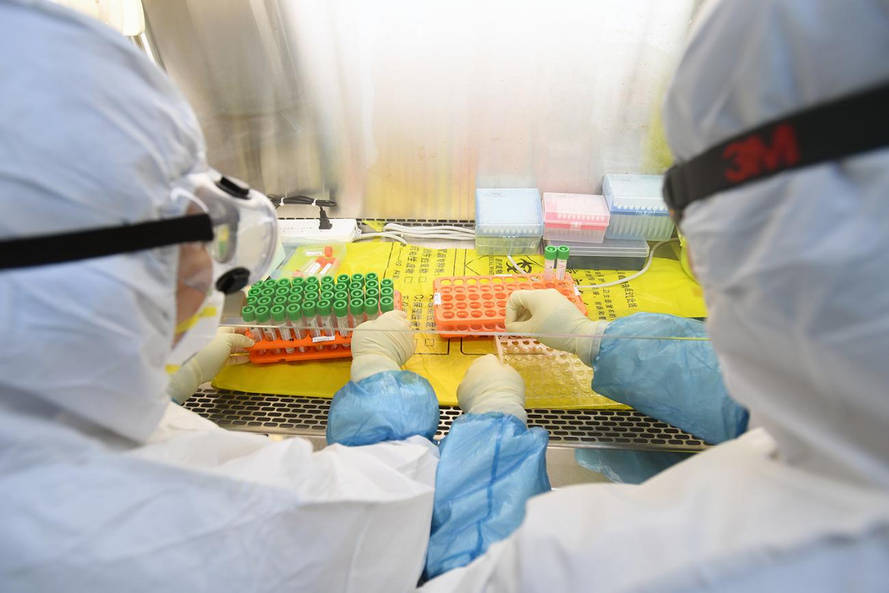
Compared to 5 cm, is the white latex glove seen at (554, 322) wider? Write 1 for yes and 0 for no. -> 1
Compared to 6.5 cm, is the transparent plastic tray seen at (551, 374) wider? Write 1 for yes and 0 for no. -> 1
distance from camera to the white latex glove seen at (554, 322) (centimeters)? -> 90.8 cm
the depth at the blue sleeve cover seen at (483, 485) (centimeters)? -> 67.2 cm
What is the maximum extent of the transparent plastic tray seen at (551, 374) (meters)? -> 0.249 m
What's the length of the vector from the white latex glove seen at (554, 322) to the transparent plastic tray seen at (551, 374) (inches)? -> 3.6 in
